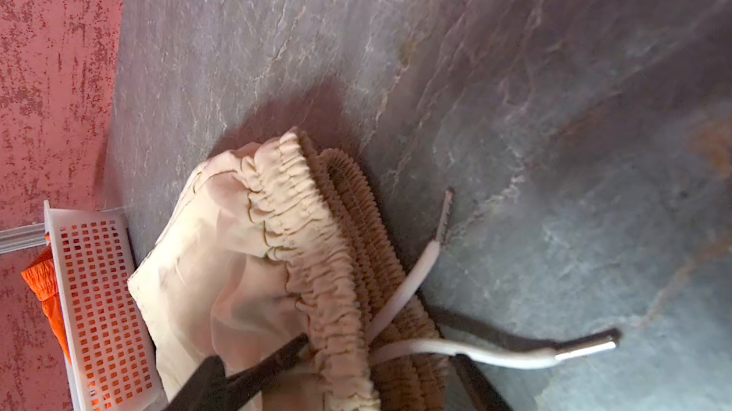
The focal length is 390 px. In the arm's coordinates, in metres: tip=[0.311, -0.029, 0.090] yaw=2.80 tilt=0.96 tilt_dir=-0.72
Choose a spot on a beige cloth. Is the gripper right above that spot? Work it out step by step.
Beige cloth: pixel (272, 259)
Going straight down, the gripper lands at: (497, 284)
Gap right in the image ≈ -0.085 m
Gap up in the image ≈ -0.008 m, ignoring height (the point only appears above the landing spot because of the viewpoint)
Image right, in the arm's axes = (cos(yaw), sin(yaw)) = (cos(2.80), sin(2.80)) = (-0.942, 0.335)
Image up, in the arm's axes = (-sin(yaw), cos(yaw)) = (-0.335, -0.942)
Move = gap right × image right + gap up × image up = -0.085 × (-0.942, 0.335) + (-0.008) × (-0.335, -0.942) = (0.083, -0.021) m
Target = tip + move = (0.311, -0.029) + (0.083, -0.021) = (0.394, -0.050) m
Length of the move = √(0.083² + (-0.021)²) = 0.086 m
Lined up (within 0.02 m)? 0.086 ≥ 0.02, so no
